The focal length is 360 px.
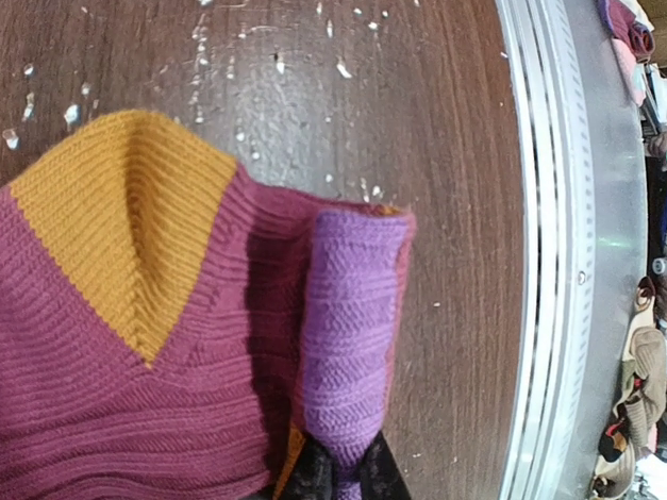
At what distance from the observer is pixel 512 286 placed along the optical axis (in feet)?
0.530

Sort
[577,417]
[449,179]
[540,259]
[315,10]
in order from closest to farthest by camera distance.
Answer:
1. [315,10]
2. [449,179]
3. [540,259]
4. [577,417]

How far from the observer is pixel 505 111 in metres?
0.155

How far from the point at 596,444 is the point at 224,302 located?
0.552 m

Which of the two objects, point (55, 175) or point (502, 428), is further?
point (502, 428)

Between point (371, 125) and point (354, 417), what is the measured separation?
84 mm

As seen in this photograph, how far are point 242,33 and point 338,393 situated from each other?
0.302ft

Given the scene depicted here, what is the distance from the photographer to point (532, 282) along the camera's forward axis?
0.573ft

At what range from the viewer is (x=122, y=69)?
6.6cm

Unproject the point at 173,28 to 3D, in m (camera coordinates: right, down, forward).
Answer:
(-0.040, -0.055, 0.072)

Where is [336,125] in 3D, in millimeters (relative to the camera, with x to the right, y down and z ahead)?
(1, -36, 100)

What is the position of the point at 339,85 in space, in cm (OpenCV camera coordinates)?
(0.2, -4.9, 10.0)

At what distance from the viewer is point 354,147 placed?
0.342 ft

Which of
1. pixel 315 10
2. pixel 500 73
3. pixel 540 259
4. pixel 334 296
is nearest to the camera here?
pixel 334 296

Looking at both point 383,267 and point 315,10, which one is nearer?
point 383,267

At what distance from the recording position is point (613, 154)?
288 millimetres

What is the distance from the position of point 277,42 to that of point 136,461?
110mm

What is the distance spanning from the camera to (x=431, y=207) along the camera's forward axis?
0.124 m

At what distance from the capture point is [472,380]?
0.483 ft

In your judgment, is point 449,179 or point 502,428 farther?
point 502,428

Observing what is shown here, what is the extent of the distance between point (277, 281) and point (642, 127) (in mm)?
727

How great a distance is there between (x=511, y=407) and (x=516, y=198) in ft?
0.386

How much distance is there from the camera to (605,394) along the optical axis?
336mm
